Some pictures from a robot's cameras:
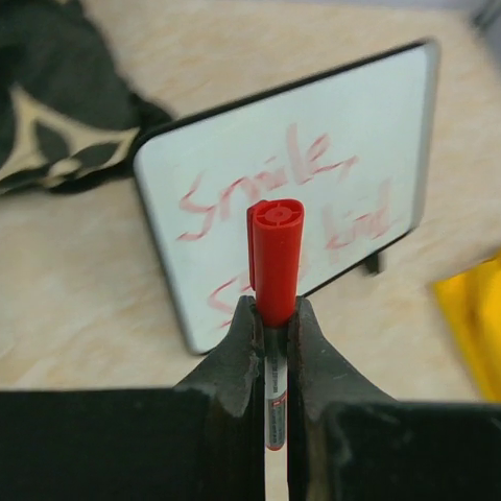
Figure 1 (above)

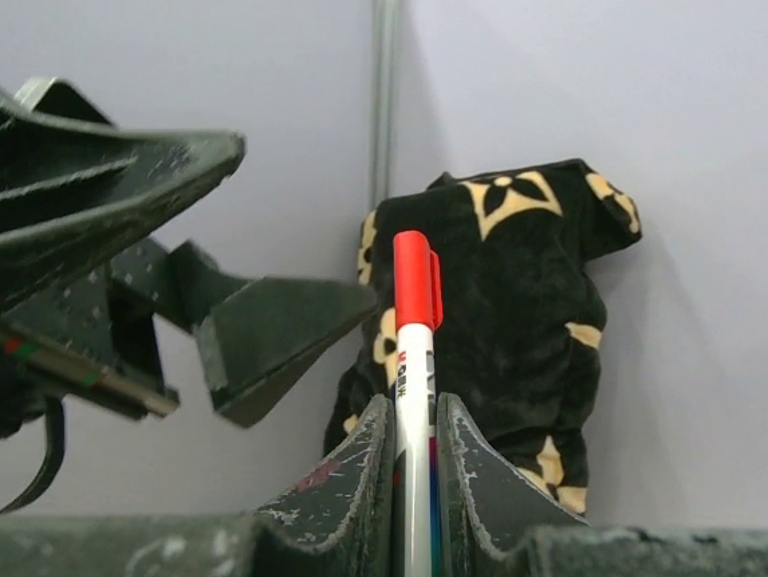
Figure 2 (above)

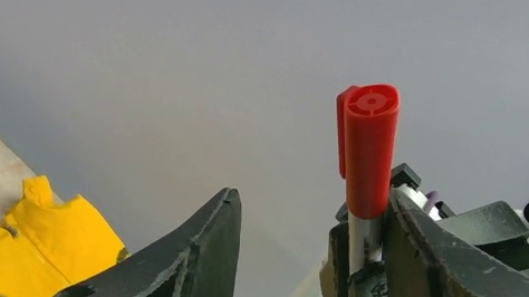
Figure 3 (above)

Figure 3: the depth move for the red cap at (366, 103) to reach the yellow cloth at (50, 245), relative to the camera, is farther
